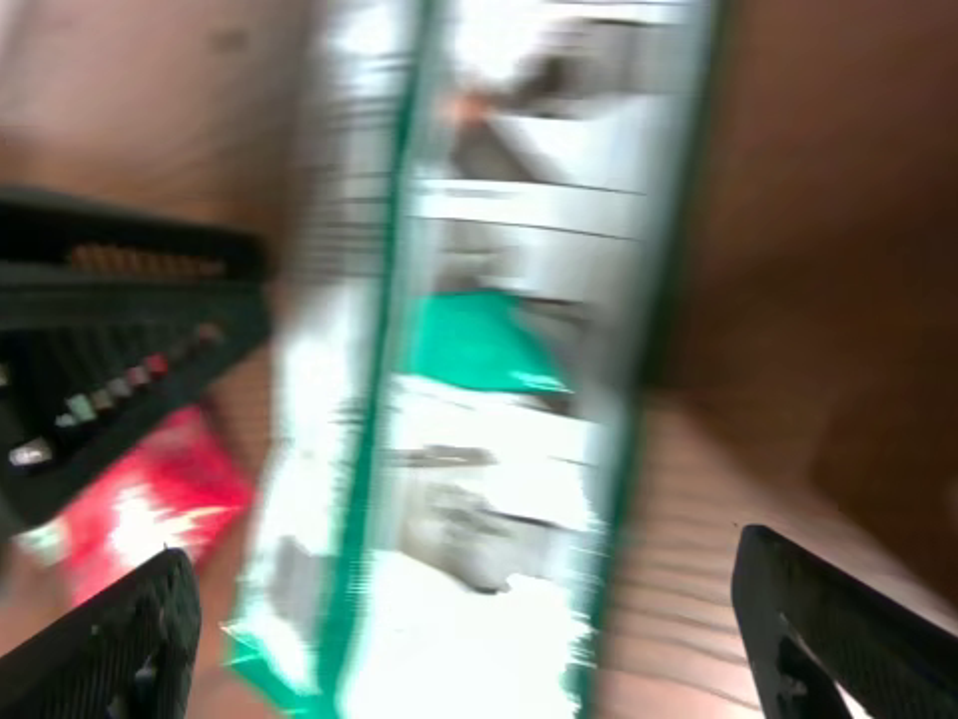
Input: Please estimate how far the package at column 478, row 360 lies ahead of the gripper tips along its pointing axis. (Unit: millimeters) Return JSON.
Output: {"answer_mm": 59}
